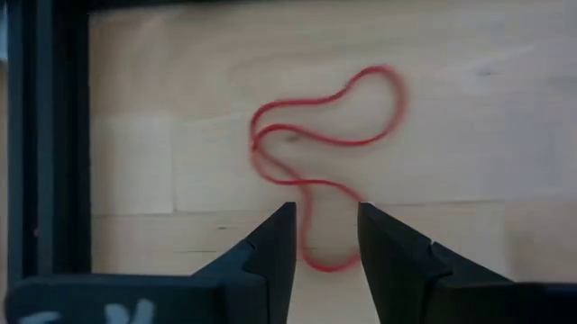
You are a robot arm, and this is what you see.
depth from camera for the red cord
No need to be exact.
5 inches
